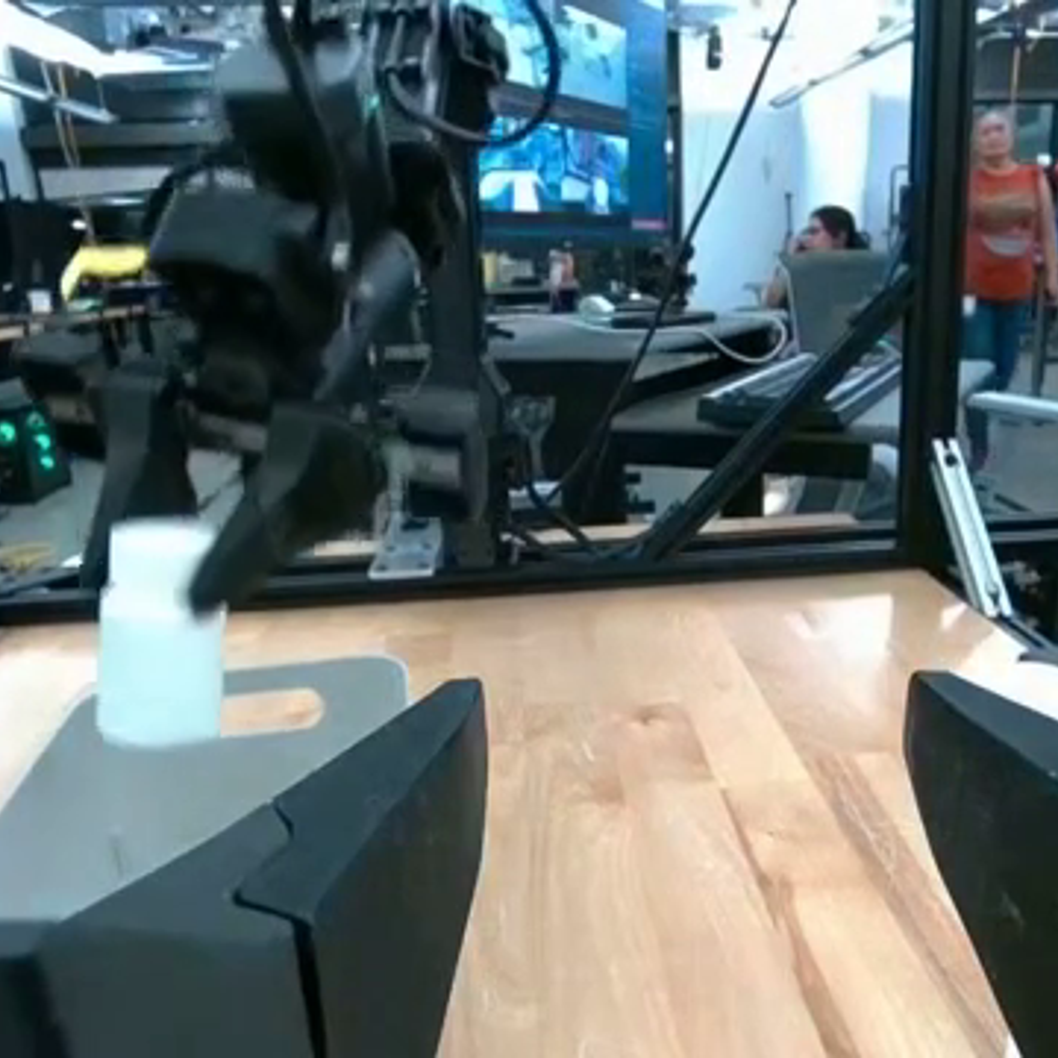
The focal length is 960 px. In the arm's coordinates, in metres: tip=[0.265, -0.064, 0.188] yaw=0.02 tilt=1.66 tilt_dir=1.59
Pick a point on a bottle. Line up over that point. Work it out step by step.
Bottle: at (160, 630)
Going straight down, the gripper lands: below the image
Error right in the image ≈ -0.154 m
Error up in the image ≈ 0.185 m
Image right, in the arm's axes = (cos(yaw), sin(yaw)) = (cos(0.02), sin(0.02)) = (1.000, 0.020)
Image up, in the arm's axes = (-sin(yaw), cos(yaw)) = (-0.020, 1.000)
Move = error right * image right + error up * image up = -0.154 * (1.000, 0.020) + 0.185 * (-0.020, 1.000) = (-0.158, 0.182) m
New position = tip + move = (0.265, -0.064) + (-0.158, 0.182) = (0.107, 0.118) m
Length of the move = sqrt((-0.158)^2 + 0.182^2) = 0.241 m
Lined up to begin with (within 0.02 m)? 0.241 >= 0.02, so no
